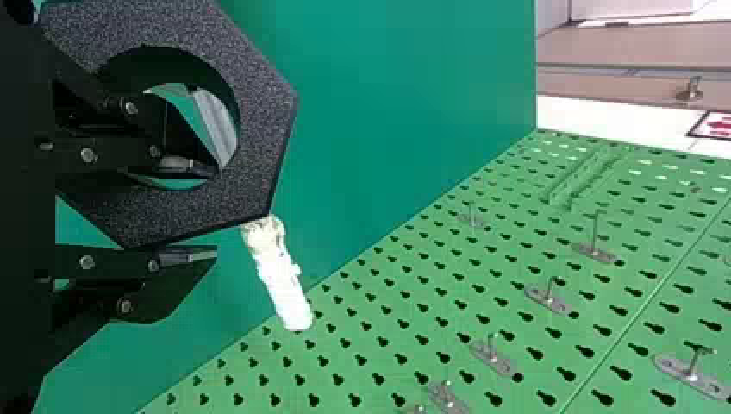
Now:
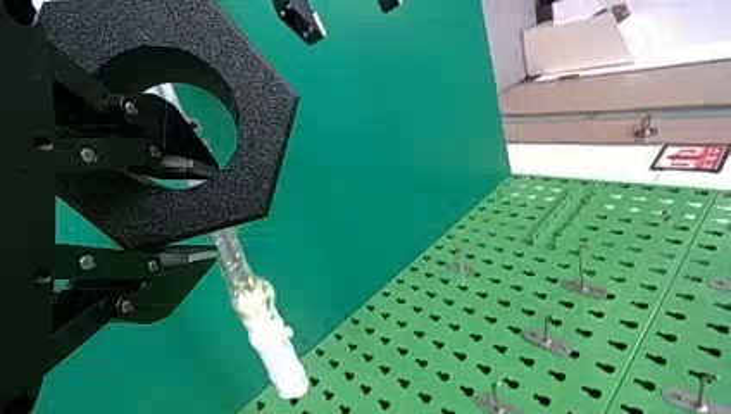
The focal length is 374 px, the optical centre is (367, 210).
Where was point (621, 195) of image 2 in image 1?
[650, 161]
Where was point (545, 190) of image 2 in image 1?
[570, 149]
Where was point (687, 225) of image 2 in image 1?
[715, 198]
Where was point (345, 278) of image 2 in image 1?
[355, 220]
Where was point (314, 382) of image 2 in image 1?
[318, 314]
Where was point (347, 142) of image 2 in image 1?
[369, 80]
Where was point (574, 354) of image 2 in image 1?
[573, 314]
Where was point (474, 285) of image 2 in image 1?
[484, 238]
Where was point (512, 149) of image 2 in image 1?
[542, 101]
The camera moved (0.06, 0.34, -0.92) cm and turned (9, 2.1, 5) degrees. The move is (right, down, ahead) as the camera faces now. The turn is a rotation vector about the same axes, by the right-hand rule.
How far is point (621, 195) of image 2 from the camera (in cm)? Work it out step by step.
Match in image 1: (650, 161)
Lens distortion: small
With the camera's turn undone = (650, 161) rotated by (-9, -2.1, -5) degrees = (623, 198)
Disparity in y = 198 - 195 = 3 px, too small to triangulate
Depth by eye ≈ 92.3 cm
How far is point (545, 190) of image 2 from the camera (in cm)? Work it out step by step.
Match in image 1: (570, 149)
Lens distortion: small
With the camera's turn undone = (570, 149) rotated by (-9, -2.1, -5) degrees = (546, 193)
Disparity in y = 193 - 190 = 3 px, too small to triangulate
Depth by eye ≈ 106.0 cm
